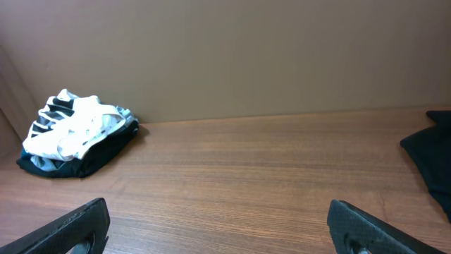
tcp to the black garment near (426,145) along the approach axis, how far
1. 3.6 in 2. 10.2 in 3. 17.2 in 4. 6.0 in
2
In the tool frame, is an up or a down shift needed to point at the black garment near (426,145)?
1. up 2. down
2
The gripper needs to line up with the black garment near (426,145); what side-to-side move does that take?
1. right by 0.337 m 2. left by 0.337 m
1
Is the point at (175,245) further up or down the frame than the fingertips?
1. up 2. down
2
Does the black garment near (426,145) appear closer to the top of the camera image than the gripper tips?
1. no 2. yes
2
